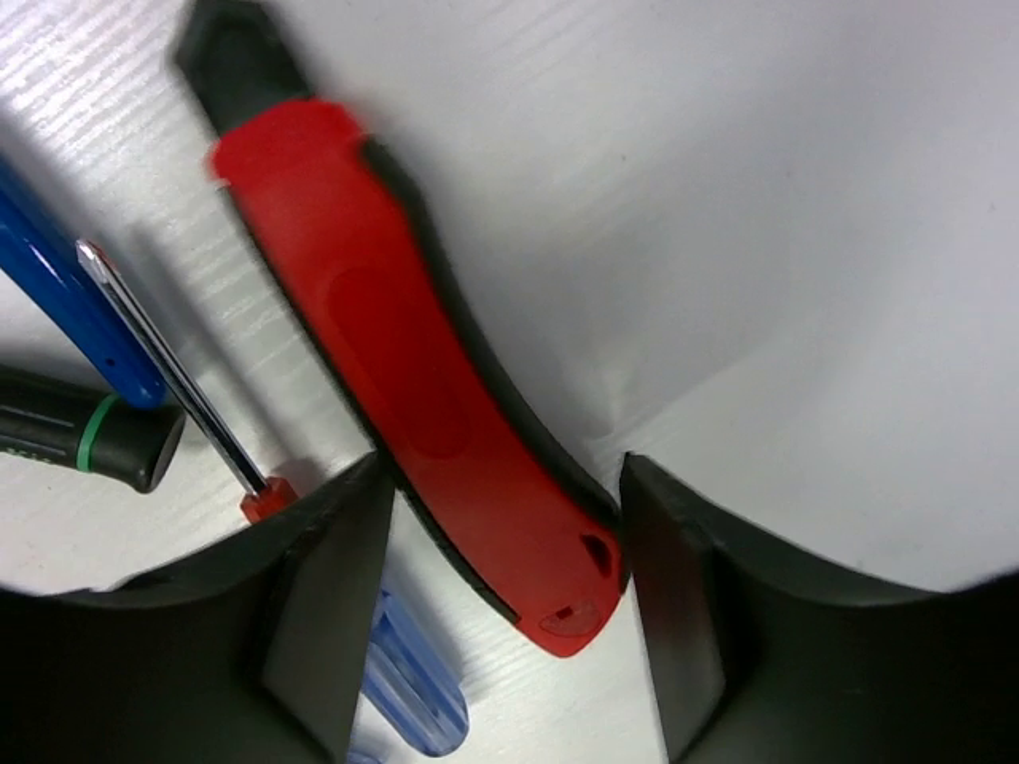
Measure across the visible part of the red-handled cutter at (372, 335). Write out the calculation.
Real span ≈ 3.0 cm
Edges: (324, 365), (456, 284)
Span in the image = √((456 − 324)² + (365 − 284)²) = 155 px
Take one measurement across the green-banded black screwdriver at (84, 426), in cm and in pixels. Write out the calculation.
Real span ≈ 1.5 cm
Edges: (75, 468), (93, 390)
Span in the image = √((93 − 75)² + (468 − 390)²) = 80 px
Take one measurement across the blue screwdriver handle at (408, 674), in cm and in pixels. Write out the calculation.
Real span ≈ 2.1 cm
Edges: (370, 701), (438, 654)
Span in the image = √((438 − 370)² + (701 − 654)²) = 83 px
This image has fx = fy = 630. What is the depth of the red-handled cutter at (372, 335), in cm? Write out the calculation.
Depth = focal length × real span / span in the image = 630 × 3.0 / 155 = 12.2 cm
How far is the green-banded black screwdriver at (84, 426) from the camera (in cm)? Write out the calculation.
Depth = focal length × real span / span in the image = 630 × 1.5 / 80 = 11.8 cm
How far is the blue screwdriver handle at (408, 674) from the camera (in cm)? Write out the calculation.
Depth = focal length × real span / span in the image = 630 × 2.1 / 83 = 15.9 cm
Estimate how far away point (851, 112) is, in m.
0.127
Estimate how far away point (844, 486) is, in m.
0.175
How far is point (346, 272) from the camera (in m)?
0.110
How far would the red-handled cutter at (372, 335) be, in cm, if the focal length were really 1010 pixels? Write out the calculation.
Depth = focal length × real span / span in the image = 1010 × 3.0 / 155 = 19.5 cm
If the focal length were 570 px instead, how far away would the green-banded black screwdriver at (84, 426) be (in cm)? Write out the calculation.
Depth = focal length × real span / span in the image = 570 × 1.5 / 80 = 10.7 cm
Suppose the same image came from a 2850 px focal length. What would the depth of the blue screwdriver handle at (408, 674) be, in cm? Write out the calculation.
Depth = focal length × real span / span in the image = 2850 × 2.1 / 83 = 72.1 cm
